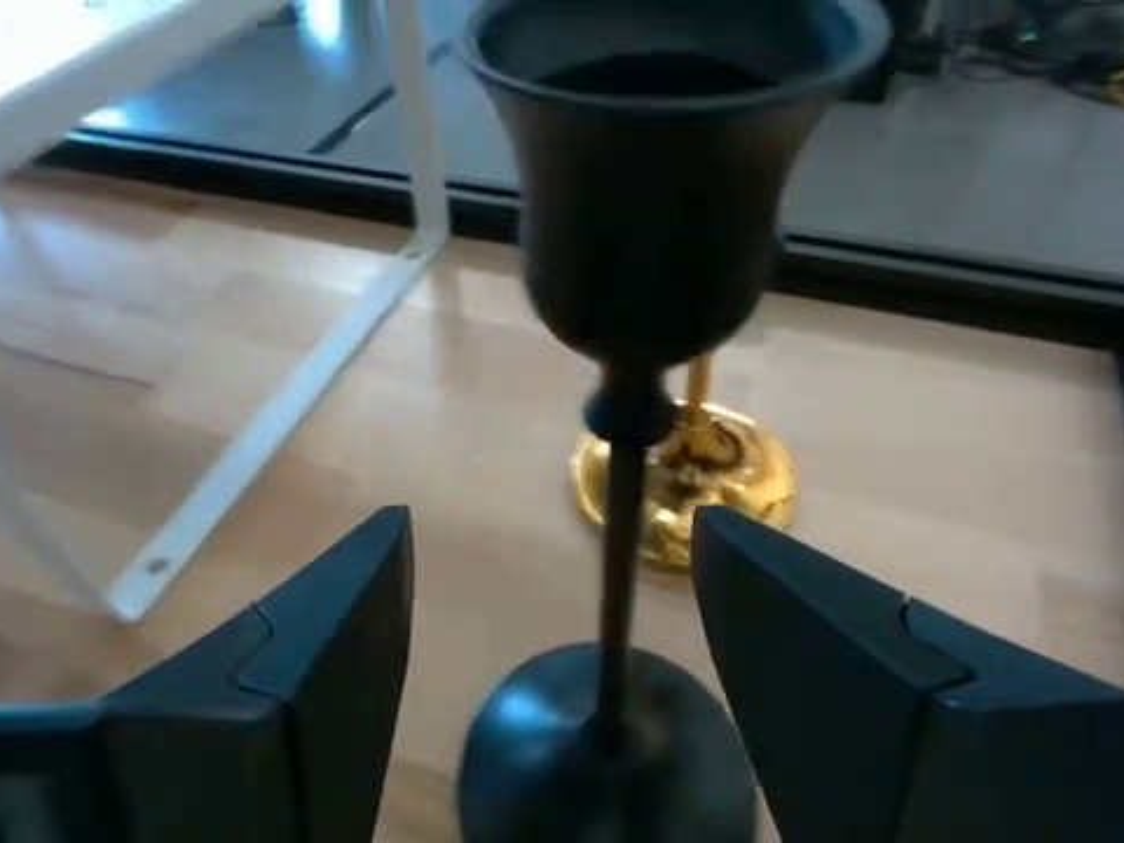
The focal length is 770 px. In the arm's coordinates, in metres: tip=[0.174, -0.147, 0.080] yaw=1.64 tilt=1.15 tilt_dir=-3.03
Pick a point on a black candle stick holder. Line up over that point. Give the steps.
Black candle stick holder: pixel (638, 279)
Where the gripper would land: (583, 755)
Offset right in the picture ~ 0.008 m
Offset up in the picture ~ 0.002 m
Picture right, in the arm's axes = (cos(yaw), sin(yaw)) = (cos(1.64), sin(1.64)) = (-0.069, 0.998)
Picture up, in the arm's axes = (-sin(yaw), cos(yaw)) = (-0.998, -0.069)
Move = offset right * picture right + offset up * picture up = 0.008 * (-0.069, 0.998) + 0.002 * (-0.998, -0.069) = (-0.003, 0.008) m
Target = tip + move = (0.174, -0.147) + (-0.003, 0.008) = (0.171, -0.139) m
Length of the move = sqrt((-0.003)**2 + 0.008**2) = 0.009 m
Already lined up (within 0.02 m)? 0.009 < 0.02, so yes
